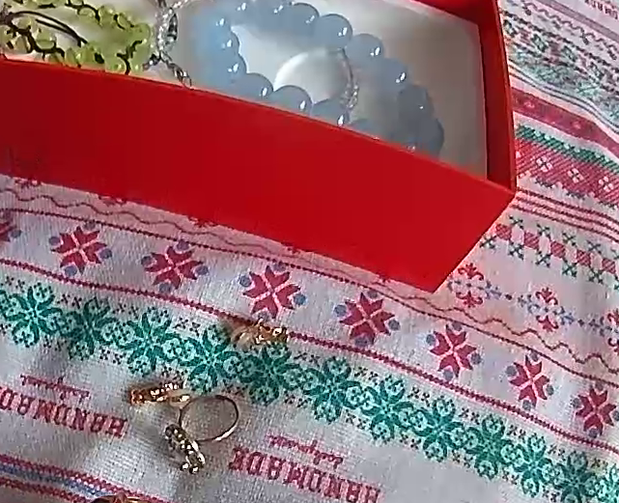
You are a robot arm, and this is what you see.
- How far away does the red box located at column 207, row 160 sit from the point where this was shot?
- 15.9 cm
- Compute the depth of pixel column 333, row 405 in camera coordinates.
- 15.6 cm
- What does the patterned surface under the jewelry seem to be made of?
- It seems to be made of woven fabric.
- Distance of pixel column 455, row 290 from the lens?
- 19.4 cm
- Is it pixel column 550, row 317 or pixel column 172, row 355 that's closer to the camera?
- Pixel column 172, row 355
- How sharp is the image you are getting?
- Somewhat soft and grainy
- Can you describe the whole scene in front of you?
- I see an open box with red sides and a white interior, holding beaded jewelry in pale blue and yellow-green. It sits on a white cloth printed with red, green and blue folk-style patterns. A ring with a decorated top and some small gold-colored jewelry pieces lie on the cloth in front of the box.
